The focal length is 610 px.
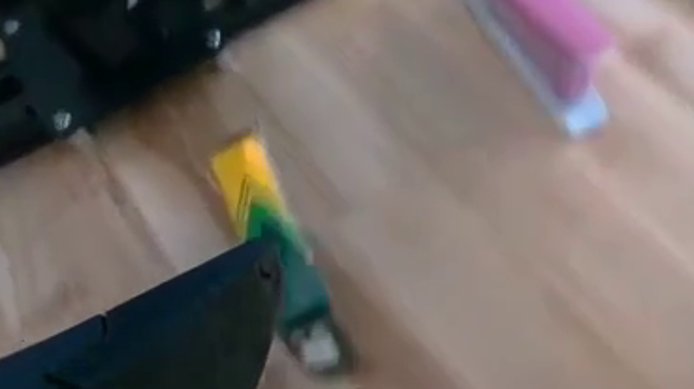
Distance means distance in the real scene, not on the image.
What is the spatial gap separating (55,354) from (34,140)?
0.397 meters

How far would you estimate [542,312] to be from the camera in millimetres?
315

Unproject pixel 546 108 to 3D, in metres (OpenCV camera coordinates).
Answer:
(0.128, -0.055, 0.376)

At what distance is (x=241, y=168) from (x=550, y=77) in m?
0.188

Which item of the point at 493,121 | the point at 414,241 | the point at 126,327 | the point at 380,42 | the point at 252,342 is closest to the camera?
the point at 126,327

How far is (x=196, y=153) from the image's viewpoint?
1.349ft

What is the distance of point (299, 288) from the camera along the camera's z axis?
26.6cm

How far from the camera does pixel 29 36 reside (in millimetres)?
450

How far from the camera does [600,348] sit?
0.983 feet

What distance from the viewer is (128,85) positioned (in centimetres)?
42.8

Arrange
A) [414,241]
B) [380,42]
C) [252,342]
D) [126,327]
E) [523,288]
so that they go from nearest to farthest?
[126,327] < [252,342] < [523,288] < [414,241] < [380,42]

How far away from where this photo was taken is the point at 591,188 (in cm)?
34.3

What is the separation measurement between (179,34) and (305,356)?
0.249 meters

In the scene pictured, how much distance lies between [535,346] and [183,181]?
234mm

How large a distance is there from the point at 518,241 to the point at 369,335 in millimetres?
96

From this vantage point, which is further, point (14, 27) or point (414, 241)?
point (14, 27)

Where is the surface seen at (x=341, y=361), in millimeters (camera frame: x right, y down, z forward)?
(-1, 80, 305)

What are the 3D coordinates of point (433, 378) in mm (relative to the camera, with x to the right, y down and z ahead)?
(45, 93, 311)

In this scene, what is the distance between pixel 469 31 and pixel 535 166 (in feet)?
0.396

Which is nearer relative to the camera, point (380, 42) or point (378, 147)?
point (378, 147)

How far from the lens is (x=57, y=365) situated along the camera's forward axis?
2.73 inches

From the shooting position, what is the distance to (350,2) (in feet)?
1.495
